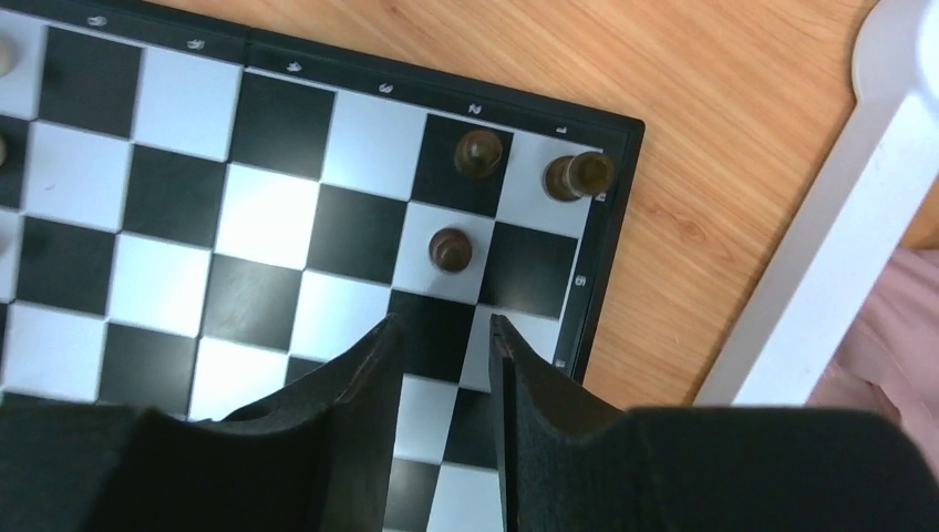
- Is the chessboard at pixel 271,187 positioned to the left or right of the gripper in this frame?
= left
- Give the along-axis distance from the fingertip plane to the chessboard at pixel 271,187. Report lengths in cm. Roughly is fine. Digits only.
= 4
